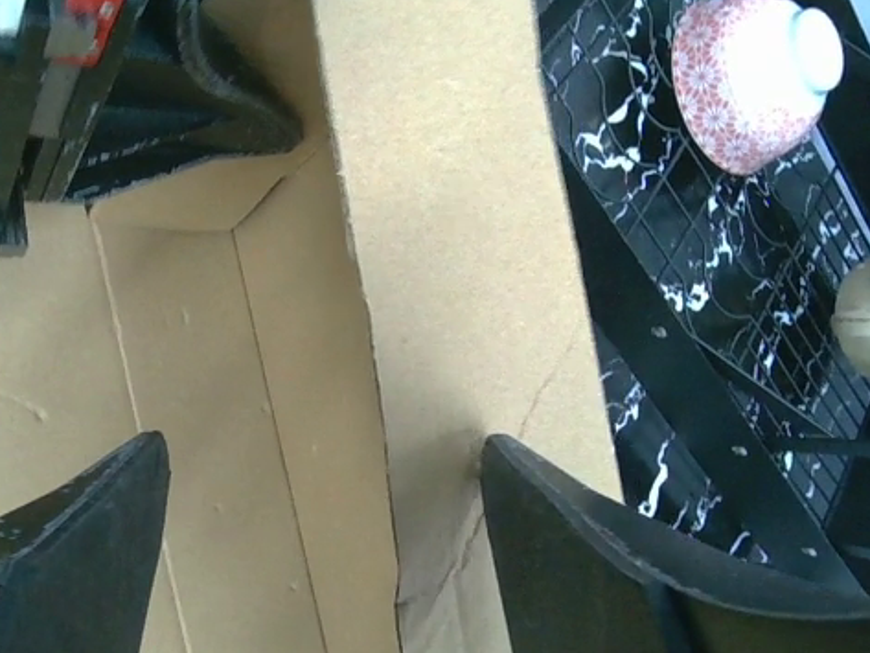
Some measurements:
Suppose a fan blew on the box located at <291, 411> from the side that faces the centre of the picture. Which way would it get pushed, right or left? left
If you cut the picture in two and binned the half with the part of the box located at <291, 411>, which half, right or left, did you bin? left
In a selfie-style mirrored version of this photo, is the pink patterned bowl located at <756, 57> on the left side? yes
